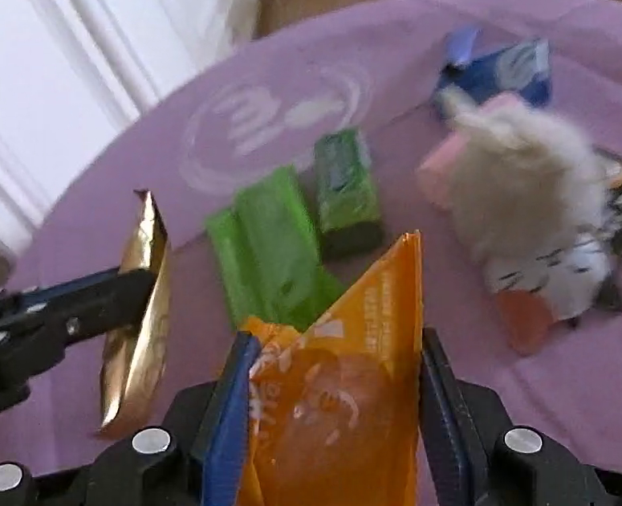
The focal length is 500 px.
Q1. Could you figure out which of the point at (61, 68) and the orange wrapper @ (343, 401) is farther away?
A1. the point at (61, 68)

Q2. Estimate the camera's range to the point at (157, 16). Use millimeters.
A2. 976 mm

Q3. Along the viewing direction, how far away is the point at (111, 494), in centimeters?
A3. 6.6 cm

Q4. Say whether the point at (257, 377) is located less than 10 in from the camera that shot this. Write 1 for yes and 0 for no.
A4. 1

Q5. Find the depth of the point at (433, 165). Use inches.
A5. 9.5 in

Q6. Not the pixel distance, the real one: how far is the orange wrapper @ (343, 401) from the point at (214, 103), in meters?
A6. 0.362 m

